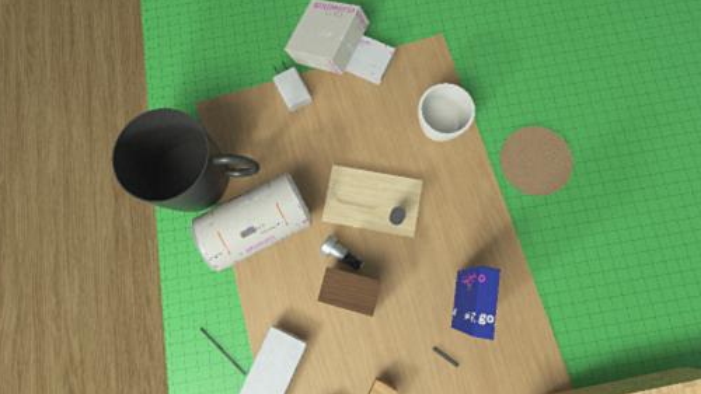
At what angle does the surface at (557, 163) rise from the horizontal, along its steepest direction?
approximately 0 degrees
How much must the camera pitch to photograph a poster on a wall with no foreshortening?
approximately 80 degrees
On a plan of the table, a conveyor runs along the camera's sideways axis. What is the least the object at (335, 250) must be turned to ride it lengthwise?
approximately 33 degrees
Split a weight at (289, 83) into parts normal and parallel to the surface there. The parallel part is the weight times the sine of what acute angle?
approximately 0 degrees
